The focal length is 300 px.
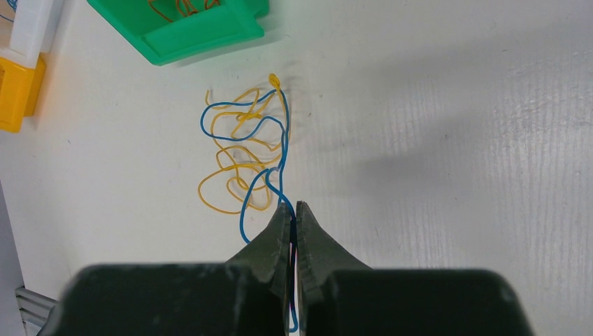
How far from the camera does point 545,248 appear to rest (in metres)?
0.18

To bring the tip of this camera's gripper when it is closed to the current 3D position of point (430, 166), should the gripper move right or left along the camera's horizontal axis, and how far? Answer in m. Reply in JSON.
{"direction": "right", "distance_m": 0.090}

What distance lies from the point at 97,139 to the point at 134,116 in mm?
89

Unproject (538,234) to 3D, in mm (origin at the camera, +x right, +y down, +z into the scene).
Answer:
(143, 38, 178)

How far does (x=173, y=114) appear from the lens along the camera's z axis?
313 millimetres

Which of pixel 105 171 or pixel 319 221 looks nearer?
pixel 319 221

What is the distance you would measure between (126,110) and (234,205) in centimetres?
18.4

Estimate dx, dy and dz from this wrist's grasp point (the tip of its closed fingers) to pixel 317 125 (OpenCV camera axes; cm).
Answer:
(1.7, -5.3, 8.7)

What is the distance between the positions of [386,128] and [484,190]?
2.86 inches

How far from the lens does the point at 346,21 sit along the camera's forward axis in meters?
0.21

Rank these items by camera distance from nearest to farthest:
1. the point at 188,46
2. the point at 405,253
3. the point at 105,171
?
the point at 405,253 → the point at 188,46 → the point at 105,171

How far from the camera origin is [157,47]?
25.3 centimetres

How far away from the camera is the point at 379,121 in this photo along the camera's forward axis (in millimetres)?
212

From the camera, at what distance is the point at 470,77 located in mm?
181

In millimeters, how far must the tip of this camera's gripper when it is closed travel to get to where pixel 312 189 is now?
99

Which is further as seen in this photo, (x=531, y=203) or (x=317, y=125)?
(x=317, y=125)

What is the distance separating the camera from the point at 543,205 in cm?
17.4

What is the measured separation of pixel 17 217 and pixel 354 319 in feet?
2.51

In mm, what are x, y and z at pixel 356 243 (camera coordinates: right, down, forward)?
(46, 57, 236)

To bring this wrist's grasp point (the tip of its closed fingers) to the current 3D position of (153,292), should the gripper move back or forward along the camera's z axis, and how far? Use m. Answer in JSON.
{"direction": "back", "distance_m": 0.118}

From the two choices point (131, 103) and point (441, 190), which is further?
point (131, 103)

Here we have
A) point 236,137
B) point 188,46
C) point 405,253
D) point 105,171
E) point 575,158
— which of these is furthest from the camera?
point 105,171

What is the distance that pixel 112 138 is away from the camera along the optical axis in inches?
14.65

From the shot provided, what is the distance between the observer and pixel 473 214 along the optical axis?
19.3 centimetres

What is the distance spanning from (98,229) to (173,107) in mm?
243

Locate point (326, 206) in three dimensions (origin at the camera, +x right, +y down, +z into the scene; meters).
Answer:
(0.024, 0.029, 0.243)

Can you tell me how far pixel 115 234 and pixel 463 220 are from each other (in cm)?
41.6
